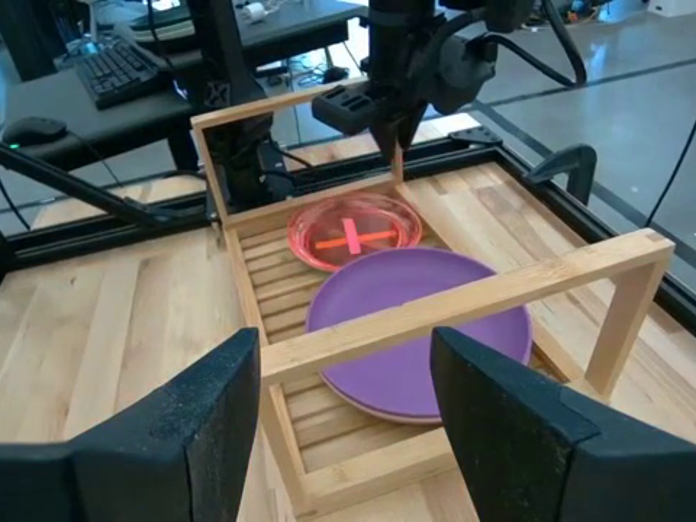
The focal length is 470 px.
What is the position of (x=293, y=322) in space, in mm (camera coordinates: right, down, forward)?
(-58, 65, 493)

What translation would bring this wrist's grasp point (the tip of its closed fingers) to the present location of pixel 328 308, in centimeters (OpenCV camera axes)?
(-2.1, 2.7, 35.4)

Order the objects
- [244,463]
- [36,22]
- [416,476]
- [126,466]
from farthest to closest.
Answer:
1. [36,22]
2. [416,476]
3. [244,463]
4. [126,466]

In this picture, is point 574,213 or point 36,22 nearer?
point 574,213

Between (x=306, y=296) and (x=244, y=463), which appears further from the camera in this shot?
(x=306, y=296)

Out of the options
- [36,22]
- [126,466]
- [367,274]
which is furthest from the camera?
[36,22]

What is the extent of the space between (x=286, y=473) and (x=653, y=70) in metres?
4.01

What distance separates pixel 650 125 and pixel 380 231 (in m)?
2.83

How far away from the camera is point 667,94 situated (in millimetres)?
3066

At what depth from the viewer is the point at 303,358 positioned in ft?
0.79

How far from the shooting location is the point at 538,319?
1.548 ft

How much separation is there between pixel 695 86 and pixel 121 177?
352.1cm

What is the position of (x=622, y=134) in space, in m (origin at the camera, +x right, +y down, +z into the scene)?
(1.506, -0.698, 2.732)

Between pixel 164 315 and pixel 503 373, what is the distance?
1.660 ft

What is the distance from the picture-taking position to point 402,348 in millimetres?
435

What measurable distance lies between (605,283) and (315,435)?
33.5 centimetres

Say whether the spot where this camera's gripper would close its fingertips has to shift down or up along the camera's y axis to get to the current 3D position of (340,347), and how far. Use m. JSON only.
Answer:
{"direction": "down", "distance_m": 0.025}

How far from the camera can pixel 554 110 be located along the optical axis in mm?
3073

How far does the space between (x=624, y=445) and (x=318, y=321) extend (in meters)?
0.40

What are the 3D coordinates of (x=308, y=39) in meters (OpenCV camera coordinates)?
(-0.087, -0.472, 1.005)

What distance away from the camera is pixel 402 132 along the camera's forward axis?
1.657 ft

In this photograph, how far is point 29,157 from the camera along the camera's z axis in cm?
54.9

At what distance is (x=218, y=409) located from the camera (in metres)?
0.07

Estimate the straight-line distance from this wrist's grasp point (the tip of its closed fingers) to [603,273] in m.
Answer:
0.22

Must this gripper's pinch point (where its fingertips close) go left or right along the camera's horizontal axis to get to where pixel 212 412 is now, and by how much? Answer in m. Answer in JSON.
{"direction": "left", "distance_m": 0.020}

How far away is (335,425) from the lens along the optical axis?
39.2cm

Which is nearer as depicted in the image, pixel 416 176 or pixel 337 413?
pixel 337 413
